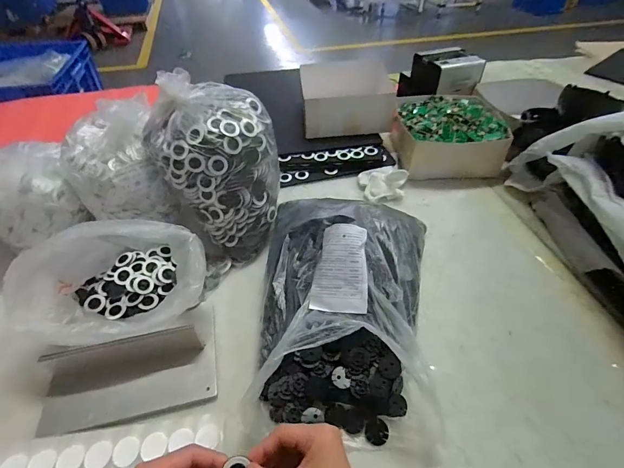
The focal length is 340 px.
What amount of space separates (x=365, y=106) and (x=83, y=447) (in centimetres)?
72.2

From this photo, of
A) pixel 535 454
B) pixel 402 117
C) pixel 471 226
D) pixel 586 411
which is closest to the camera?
pixel 535 454

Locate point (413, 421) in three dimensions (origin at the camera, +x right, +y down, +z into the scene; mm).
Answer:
(117, 217, 393)

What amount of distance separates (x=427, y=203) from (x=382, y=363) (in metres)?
0.369

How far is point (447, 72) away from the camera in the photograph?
0.801 m

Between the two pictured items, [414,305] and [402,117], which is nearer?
[414,305]

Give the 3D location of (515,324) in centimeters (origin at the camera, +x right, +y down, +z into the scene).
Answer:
(29.8, 13.2, 49.7)

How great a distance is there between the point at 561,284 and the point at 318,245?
0.387m

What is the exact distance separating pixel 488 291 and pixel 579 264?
150mm

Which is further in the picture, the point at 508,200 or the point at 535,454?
the point at 508,200

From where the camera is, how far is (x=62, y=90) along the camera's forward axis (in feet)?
3.387

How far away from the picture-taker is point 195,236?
436 mm

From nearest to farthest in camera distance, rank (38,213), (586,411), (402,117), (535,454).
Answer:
(535,454), (586,411), (38,213), (402,117)

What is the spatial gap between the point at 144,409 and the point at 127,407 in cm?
2.0

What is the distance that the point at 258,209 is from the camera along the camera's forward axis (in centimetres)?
54.0

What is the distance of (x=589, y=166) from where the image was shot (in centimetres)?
54.1

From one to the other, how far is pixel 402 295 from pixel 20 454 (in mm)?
461

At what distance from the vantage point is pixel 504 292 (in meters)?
0.539

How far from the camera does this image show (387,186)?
0.671 metres

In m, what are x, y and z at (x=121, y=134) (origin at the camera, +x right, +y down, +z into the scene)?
(-0.284, -0.149, 0.506)

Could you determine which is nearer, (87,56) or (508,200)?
(508,200)

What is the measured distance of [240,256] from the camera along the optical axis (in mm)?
561

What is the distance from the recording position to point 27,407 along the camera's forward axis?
403 millimetres
